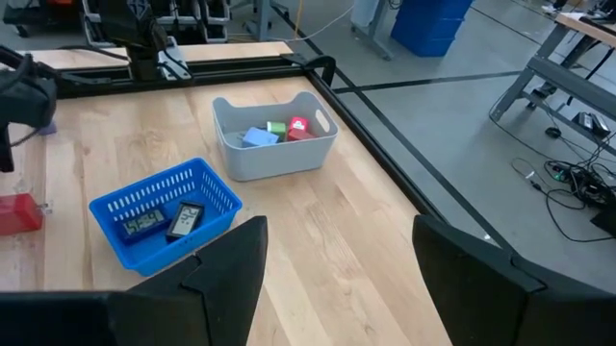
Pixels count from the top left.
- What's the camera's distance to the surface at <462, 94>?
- Around 278.9 cm.
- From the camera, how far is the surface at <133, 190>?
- It's about 40.9 cm away.
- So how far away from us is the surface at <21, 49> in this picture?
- 195.7 cm, roughly.
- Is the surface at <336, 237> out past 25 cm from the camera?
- Yes.
